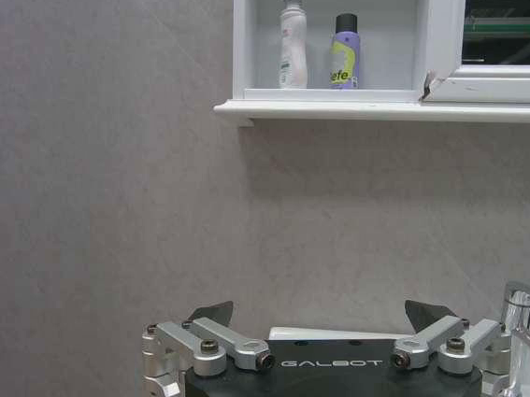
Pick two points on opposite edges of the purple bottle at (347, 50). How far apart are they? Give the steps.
Physical span ≈ 4.1 cm
Edges: (331, 50), (359, 51)
Span in pixels = √((359 - 331)² + (51 - 50)²) = 28 px
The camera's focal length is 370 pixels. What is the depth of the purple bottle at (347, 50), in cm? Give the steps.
Depth = focal length × physical span / span in pixels = 370 × 4.1 / 28 = 54.2 cm
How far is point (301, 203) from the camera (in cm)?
64.0
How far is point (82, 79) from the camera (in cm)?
65.2
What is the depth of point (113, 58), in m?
0.643
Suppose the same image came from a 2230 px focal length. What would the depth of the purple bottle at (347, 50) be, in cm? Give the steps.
Depth = focal length × physical span / span in pixels = 2230 × 4.1 / 28 = 326.5 cm
